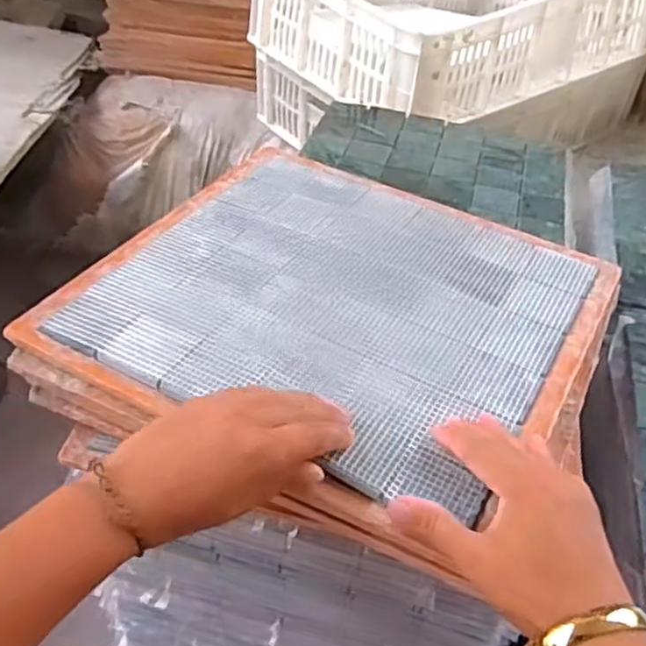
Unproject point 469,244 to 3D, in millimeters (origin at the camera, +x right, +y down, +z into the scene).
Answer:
(118, -61, 585)

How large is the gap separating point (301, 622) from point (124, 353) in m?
0.263

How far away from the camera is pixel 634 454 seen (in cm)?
50.8

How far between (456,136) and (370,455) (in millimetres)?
616

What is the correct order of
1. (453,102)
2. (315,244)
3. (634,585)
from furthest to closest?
(453,102) > (315,244) > (634,585)

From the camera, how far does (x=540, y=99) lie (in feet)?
3.709

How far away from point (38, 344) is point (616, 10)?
102.5cm

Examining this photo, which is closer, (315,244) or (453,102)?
(315,244)

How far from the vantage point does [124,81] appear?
137.9 cm

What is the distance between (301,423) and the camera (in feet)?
1.191

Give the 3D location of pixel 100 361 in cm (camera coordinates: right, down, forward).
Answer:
(-14.9, 2.8, 45.4)

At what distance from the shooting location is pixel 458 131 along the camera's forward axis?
0.922m

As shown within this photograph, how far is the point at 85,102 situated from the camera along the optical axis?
1.359 meters

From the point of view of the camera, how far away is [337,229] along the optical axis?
0.586 m

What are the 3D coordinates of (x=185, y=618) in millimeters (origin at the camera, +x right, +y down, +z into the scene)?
(-118, 254, 565)

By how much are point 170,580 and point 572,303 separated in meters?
0.387

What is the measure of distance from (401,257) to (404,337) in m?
0.092

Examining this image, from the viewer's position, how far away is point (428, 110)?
975 mm

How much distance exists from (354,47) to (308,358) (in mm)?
667

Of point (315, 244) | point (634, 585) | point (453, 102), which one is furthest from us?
point (453, 102)

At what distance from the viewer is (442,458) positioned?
403mm
